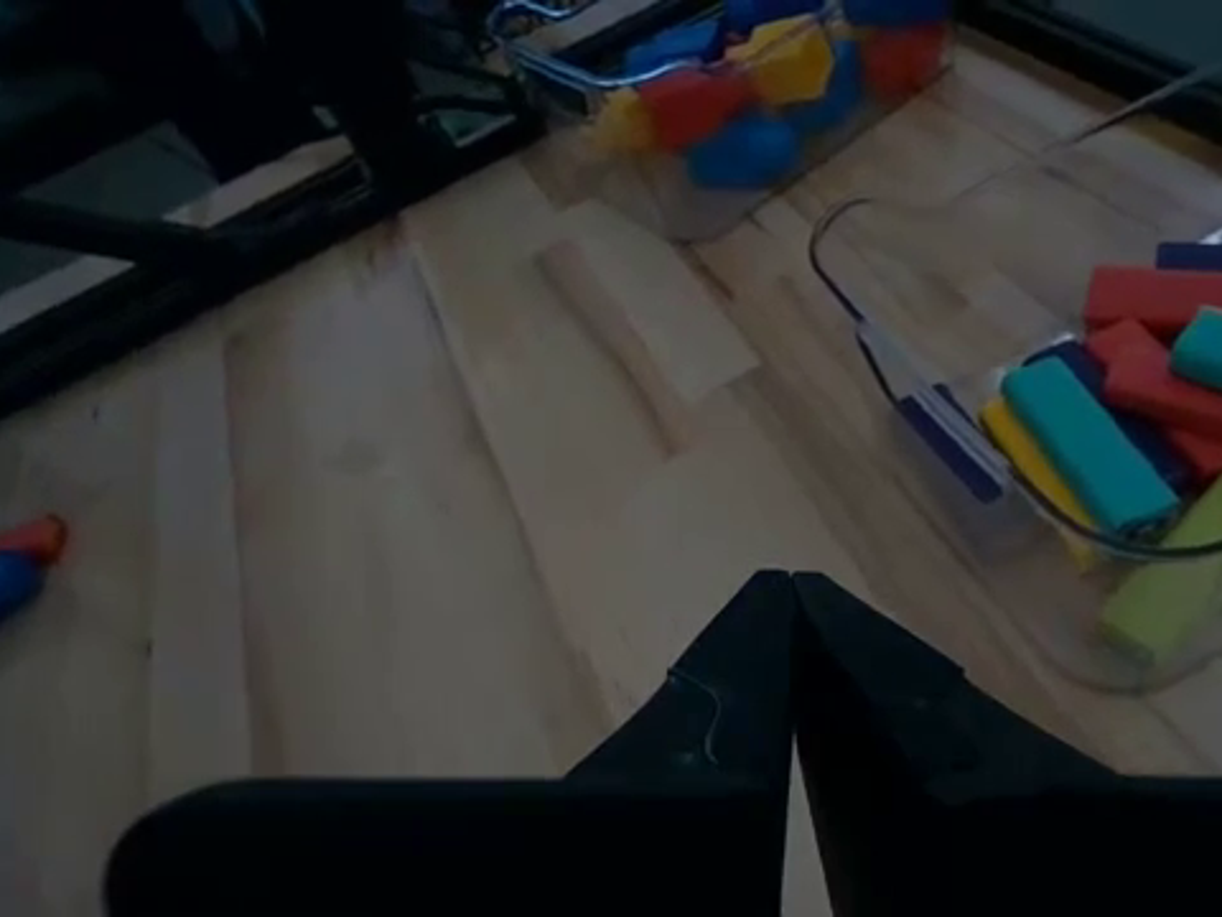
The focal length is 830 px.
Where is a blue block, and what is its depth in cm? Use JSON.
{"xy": [744, 156], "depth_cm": 47.5}
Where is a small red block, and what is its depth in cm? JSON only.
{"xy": [36, 538], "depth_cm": 44.6}
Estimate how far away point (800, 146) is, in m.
0.486
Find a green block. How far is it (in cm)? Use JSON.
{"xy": [1174, 594], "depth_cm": 26.1}
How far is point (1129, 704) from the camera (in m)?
0.262
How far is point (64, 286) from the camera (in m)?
0.647
